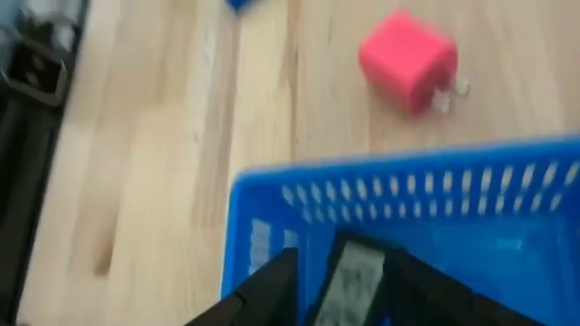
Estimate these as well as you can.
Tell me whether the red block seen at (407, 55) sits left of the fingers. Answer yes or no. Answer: no
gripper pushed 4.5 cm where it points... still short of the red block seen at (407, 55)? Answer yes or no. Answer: yes
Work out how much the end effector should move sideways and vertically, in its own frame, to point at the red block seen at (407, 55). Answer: 4.0 cm right and 6.1 cm up
